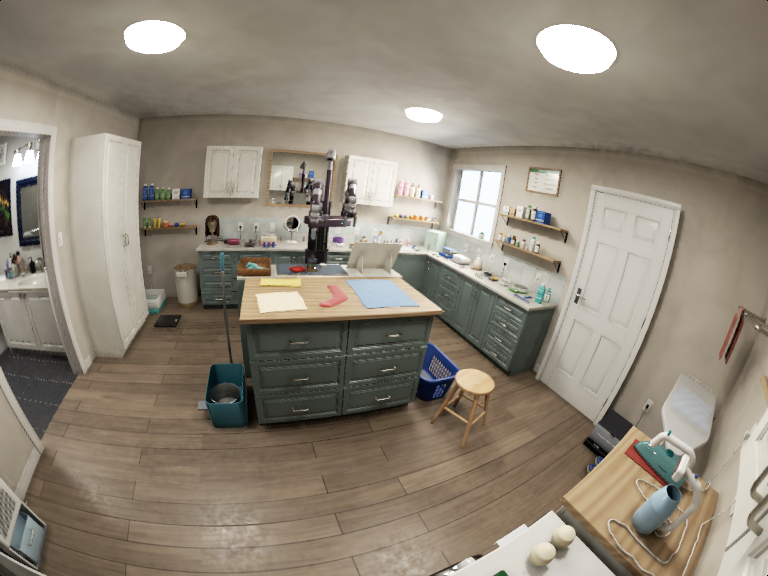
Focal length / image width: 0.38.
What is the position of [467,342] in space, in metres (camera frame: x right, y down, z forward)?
(1.007, 0.657, 3.346)

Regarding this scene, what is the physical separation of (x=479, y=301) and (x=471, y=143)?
84.91 inches

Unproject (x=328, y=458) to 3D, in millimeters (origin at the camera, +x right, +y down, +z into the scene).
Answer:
(-353, 1084, 1595)

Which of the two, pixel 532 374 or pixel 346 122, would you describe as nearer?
pixel 532 374

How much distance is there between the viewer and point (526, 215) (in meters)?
2.794

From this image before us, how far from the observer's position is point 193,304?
3133mm

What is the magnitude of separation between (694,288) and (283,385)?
306.6cm

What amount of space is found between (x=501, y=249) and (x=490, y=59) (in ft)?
8.160

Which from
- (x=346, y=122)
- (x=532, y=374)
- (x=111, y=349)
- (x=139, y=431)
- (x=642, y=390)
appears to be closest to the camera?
(x=139, y=431)

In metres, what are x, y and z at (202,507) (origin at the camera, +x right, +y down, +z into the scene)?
(-0.987, 1.193, 1.026)

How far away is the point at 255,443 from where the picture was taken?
5.177 feet

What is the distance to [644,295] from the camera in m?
1.662

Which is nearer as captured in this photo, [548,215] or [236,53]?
[236,53]

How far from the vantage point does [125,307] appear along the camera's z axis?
198.4 cm

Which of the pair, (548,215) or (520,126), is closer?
(520,126)

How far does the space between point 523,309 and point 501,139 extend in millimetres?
1966

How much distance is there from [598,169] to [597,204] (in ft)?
1.259

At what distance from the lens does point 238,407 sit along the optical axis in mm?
1612

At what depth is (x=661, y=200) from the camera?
144.0 cm

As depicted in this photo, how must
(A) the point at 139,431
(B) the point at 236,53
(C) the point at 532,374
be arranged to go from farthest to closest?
(C) the point at 532,374
(A) the point at 139,431
(B) the point at 236,53

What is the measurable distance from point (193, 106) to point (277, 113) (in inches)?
40.96

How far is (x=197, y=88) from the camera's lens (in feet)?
5.705

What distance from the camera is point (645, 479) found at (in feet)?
1.792
